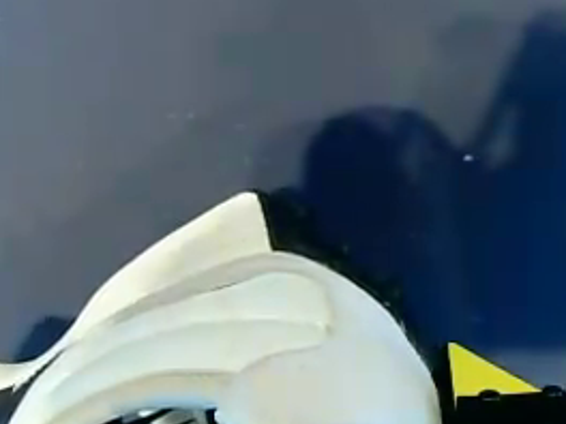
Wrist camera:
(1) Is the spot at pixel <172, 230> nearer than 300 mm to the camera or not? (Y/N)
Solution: Y
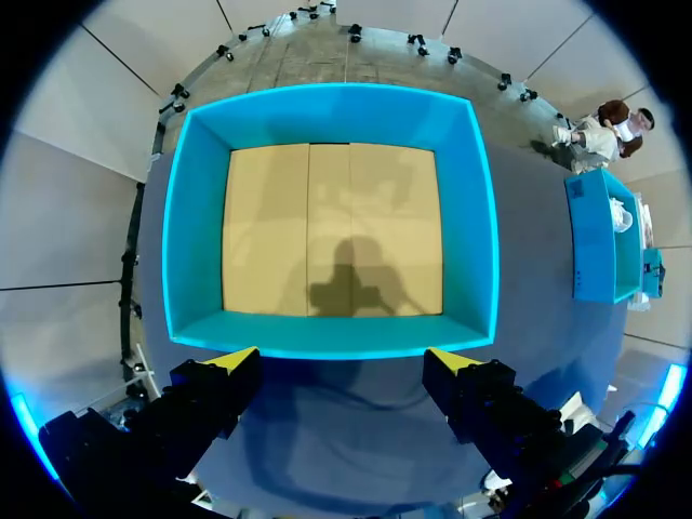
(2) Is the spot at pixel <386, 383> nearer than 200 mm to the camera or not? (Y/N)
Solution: N
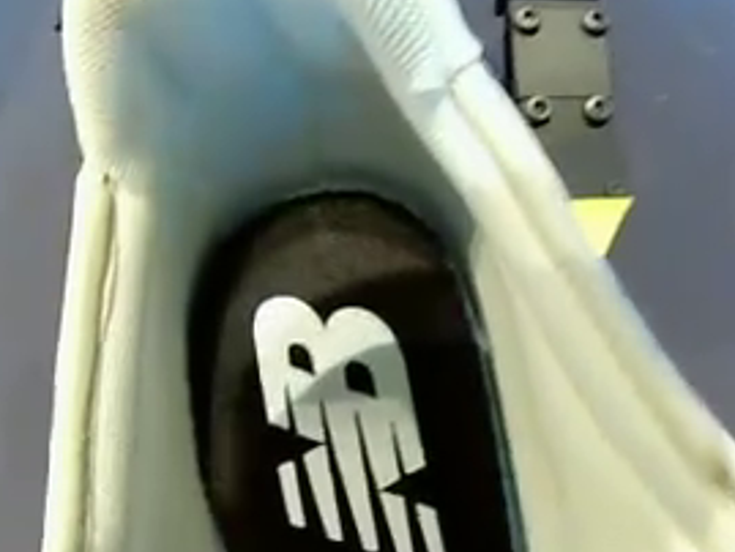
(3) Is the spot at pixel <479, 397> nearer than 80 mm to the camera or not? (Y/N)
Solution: N
